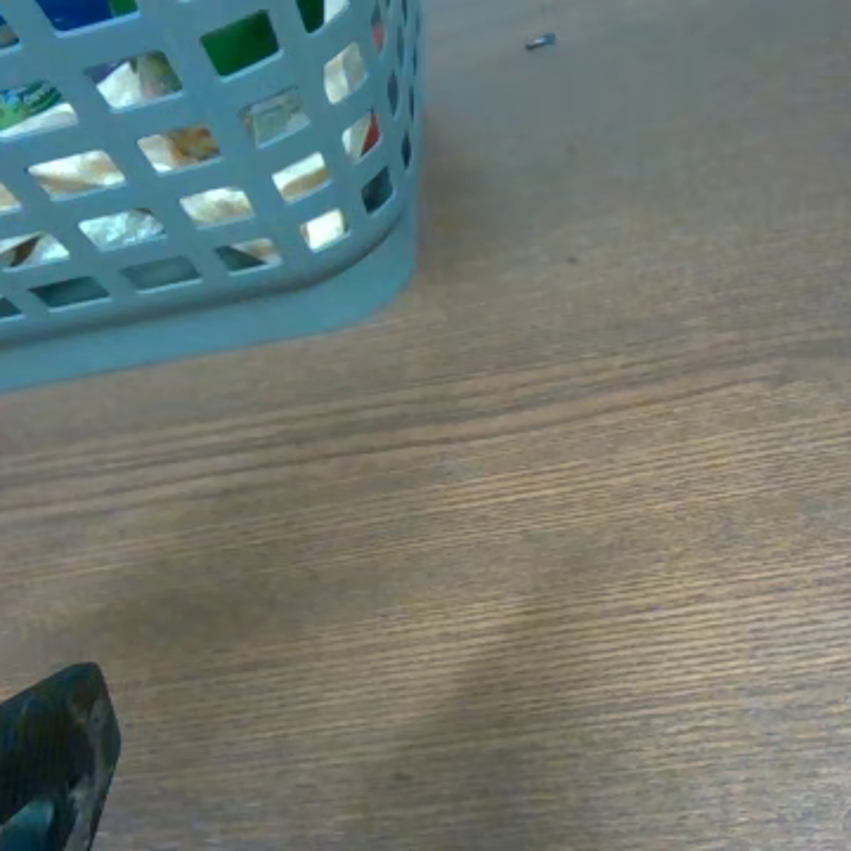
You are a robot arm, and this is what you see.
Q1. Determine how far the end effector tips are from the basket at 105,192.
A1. Estimated at 23.8 cm.

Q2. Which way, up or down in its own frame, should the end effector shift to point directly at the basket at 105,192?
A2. Shift up.

